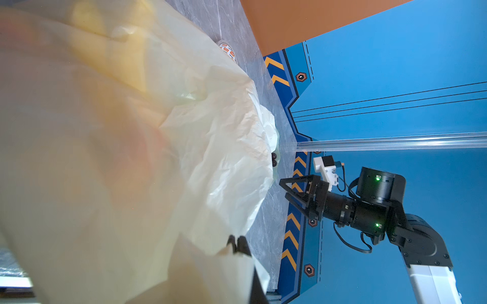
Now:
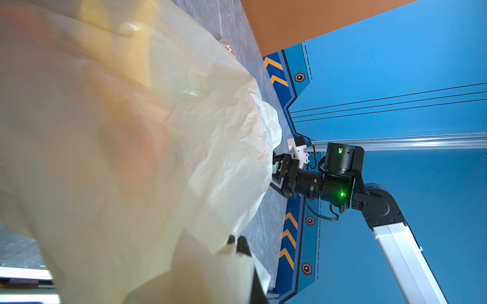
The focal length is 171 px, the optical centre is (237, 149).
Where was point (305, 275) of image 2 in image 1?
[308, 277]
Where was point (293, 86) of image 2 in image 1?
[294, 85]
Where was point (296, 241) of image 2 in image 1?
[298, 242]
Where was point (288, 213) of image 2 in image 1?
[290, 214]
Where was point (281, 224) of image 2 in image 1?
[283, 225]
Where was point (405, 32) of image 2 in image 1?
[410, 30]
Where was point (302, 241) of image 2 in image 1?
[305, 242]
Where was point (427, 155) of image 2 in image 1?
[433, 155]
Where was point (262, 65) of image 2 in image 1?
[263, 65]
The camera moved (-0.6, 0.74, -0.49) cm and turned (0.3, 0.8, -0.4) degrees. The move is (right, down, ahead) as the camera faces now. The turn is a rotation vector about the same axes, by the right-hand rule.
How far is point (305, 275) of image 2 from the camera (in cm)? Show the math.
In image 1: (308, 277)
Lens distortion: small, but non-square pixels can throw off triangulation
Estimated depth ~ 75.1 cm
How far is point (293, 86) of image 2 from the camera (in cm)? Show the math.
In image 1: (294, 85)
Lens distortion: small
With the camera's turn undone = (294, 85) rotated by (-0.3, -0.8, 0.4) degrees = (292, 87)
Shift in x = 292 - 293 = -1 px, too small to triangulate
Estimated depth ~ 77.2 cm
